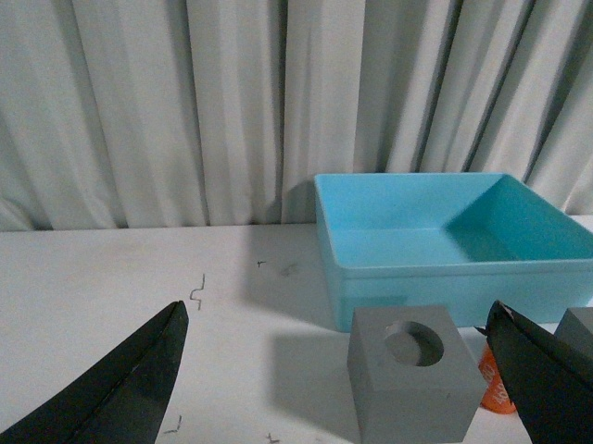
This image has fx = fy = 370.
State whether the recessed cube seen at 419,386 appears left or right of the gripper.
From the hand's current position, the recessed cube seen at 419,386 is to the right.
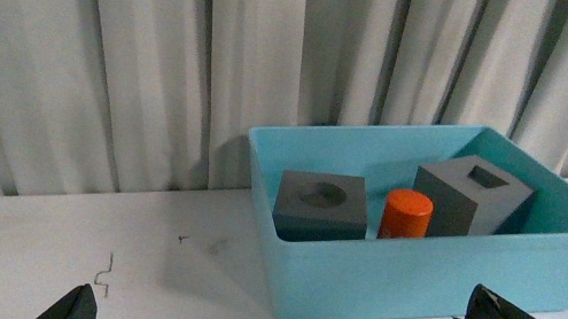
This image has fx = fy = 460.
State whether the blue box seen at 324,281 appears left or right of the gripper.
From the hand's current position, the blue box seen at 324,281 is to the right.
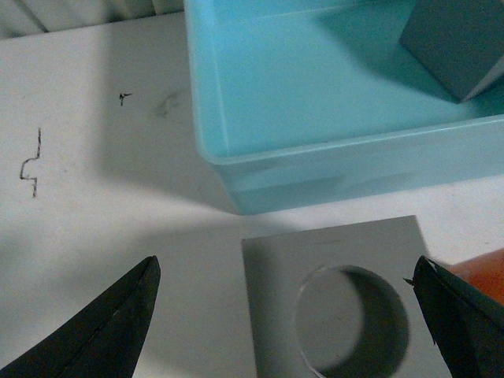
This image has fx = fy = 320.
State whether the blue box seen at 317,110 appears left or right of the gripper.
From the hand's current position, the blue box seen at 317,110 is to the right.
